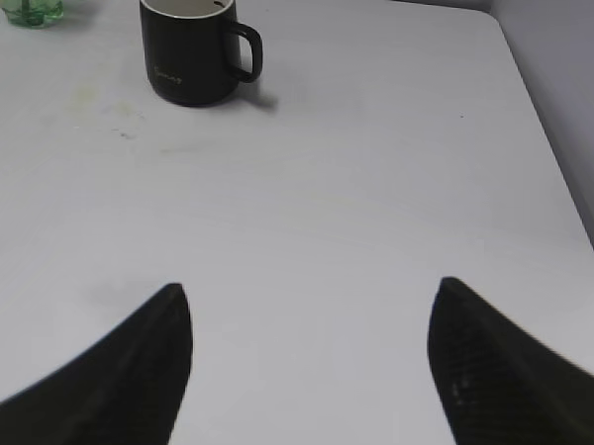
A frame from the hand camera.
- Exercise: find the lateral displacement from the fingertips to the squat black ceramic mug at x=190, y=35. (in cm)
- 9.5 centimeters to the left.
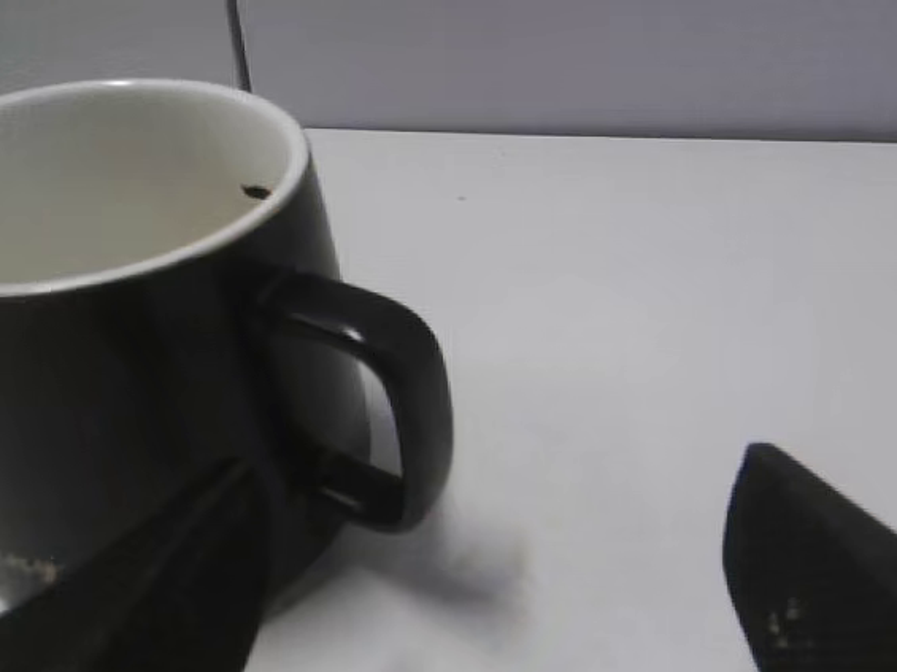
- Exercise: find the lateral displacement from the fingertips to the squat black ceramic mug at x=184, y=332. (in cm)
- 4.8 centimeters to the left.
